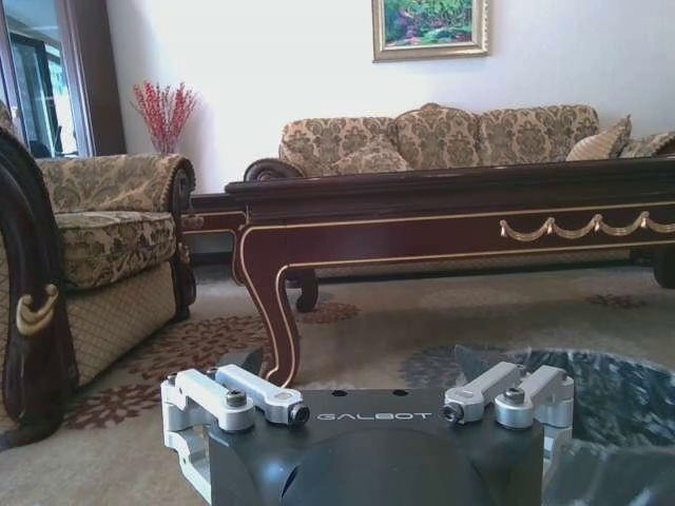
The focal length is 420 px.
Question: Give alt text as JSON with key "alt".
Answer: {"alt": "A robot gripper in a living room with patterned seating, an ornate table and a framed painting on the wall."}

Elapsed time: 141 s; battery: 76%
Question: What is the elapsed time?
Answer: The elapsed time is 141 s.

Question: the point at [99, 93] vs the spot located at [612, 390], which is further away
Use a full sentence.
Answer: Depth comparison of the point at [99, 93] and the spot located at [612, 390]: the farther is the point at [99, 93].

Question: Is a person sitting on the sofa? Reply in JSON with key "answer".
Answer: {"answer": "no"}

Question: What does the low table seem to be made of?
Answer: It seems to be made of dark, polished wood.

